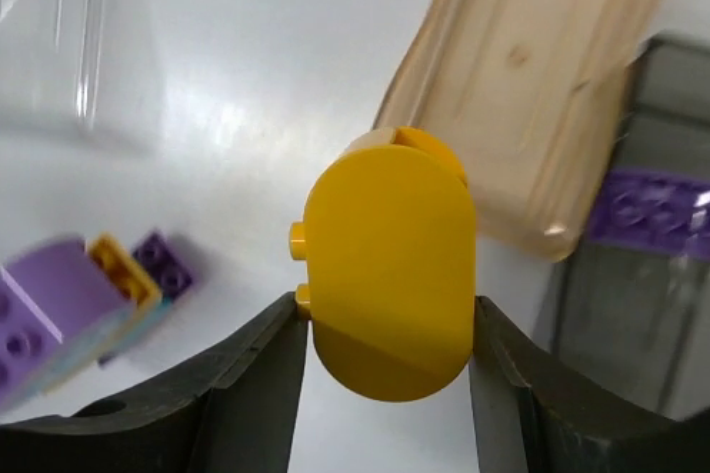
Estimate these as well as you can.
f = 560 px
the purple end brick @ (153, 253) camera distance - 9.9 inches.
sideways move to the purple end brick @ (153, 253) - 4.3 inches to the left.
